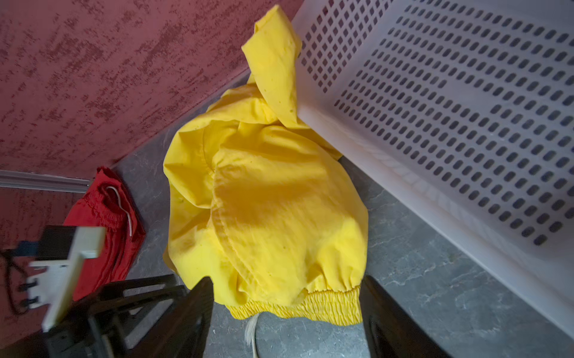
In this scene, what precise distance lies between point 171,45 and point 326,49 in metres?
0.268

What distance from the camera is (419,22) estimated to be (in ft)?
0.861

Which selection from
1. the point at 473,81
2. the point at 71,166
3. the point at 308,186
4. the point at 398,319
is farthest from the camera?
the point at 71,166

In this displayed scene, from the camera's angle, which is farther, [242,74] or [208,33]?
[242,74]

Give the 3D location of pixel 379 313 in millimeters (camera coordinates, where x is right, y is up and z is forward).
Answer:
(36, -49, 76)

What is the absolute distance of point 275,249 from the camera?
0.631 ft

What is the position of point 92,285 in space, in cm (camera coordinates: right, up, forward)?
(-46.3, -25.2, 48.7)

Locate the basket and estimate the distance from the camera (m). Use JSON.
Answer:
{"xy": [450, 123], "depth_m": 0.229}

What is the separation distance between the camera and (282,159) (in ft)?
0.700

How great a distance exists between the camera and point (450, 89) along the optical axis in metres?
0.235

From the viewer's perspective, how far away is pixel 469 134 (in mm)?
222

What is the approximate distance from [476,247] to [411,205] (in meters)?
0.042

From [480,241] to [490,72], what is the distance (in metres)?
0.203

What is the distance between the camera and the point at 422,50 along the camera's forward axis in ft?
0.839

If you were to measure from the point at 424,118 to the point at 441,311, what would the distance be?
20.0cm

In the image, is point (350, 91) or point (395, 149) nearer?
point (395, 149)

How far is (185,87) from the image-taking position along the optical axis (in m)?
0.433

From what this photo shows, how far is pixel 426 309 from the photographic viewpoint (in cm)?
21.6
